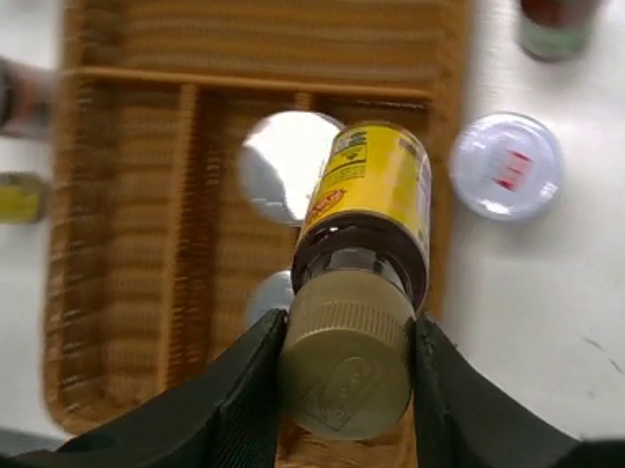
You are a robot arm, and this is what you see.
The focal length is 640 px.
Question: which is nearer, the surface at (377,46) or the held mini bottle at (366,204)
Answer: the held mini bottle at (366,204)

Question: Find the distance between the surface at (18,74) and the camera.
Answer: about 49.6 cm

Question: Check whether the distance from the camera to the surface at (599,367) is below 60 cm. (yes/no)
Answer: yes

Question: Next, the distance between the held mini bottle at (366,204) and the surface at (8,75).
Answer: about 40.8 cm

Question: If you measured straight from the surface at (472,269) to the surface at (599,367) with a ruler, what would you get?
Answer: about 11.2 cm

